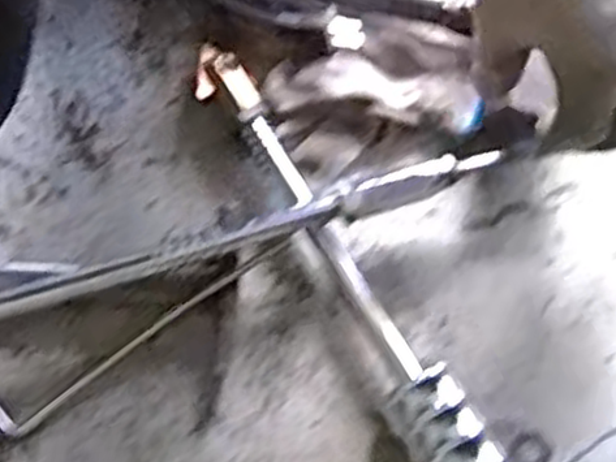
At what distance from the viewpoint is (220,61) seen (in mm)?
565

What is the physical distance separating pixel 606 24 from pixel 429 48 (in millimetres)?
158

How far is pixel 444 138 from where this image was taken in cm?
57.8

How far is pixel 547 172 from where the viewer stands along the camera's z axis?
0.581 m

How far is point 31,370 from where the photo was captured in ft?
1.755

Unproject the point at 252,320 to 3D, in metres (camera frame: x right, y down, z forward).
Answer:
(-0.034, 0.053, 0.547)

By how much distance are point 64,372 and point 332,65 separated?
0.809 ft

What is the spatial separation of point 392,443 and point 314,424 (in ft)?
0.150

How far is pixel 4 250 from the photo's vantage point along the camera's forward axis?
21.35 inches

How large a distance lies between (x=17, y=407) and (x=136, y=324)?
83mm

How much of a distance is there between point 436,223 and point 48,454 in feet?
0.882

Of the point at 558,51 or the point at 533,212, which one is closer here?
the point at 558,51

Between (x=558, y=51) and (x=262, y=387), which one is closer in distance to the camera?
(x=558, y=51)

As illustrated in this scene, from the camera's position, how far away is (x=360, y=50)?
574 millimetres

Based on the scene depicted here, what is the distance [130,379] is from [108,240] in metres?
0.084

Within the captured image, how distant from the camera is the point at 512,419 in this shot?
1.784 feet

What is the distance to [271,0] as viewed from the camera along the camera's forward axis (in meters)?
0.579

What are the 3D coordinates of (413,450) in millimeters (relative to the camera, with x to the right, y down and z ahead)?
(57, 120, 510)

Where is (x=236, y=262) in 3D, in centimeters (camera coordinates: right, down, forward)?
(-4.2, 1.8, 53.6)

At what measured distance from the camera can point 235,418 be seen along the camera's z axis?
0.536m

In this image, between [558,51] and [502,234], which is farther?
[502,234]
